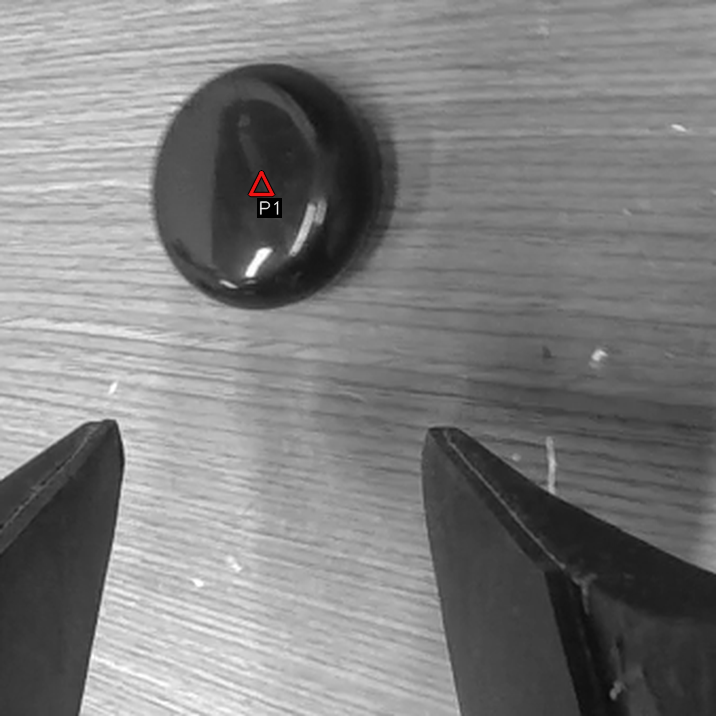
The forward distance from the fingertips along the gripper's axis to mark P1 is 4cm.
